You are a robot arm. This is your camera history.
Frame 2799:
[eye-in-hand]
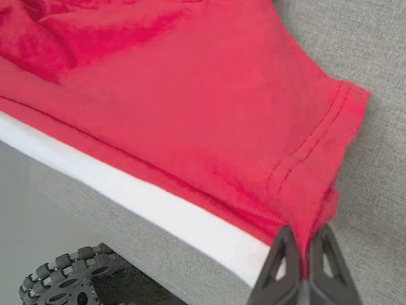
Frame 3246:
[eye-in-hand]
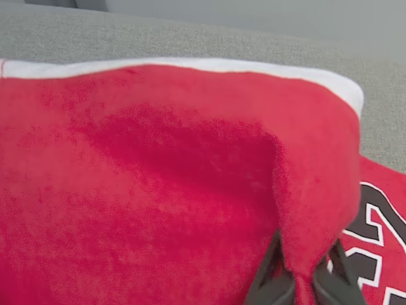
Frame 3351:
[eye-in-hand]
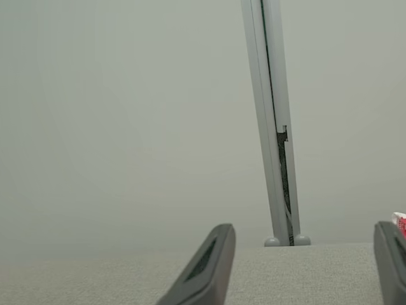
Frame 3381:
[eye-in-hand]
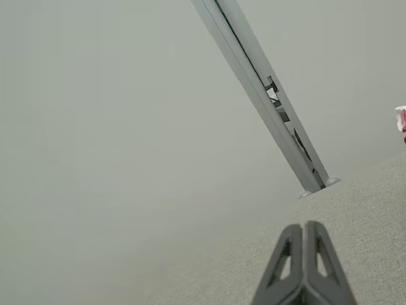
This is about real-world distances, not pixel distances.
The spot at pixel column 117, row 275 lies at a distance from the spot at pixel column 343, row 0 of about 86.3 centimetres.
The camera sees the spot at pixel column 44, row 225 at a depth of 98.1 centimetres.
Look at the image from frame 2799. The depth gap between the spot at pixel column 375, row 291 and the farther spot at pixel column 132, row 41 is 10.3 centimetres.
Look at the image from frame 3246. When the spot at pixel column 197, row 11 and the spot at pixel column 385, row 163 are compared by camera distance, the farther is the spot at pixel column 197, row 11.
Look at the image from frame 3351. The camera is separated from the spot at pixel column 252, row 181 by 78.0 centimetres.
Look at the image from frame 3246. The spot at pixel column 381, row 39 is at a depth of 55.7 centimetres.
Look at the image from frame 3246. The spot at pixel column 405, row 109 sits 29.6 centimetres from the camera.
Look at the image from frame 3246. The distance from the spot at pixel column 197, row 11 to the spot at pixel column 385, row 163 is 42.0 centimetres.
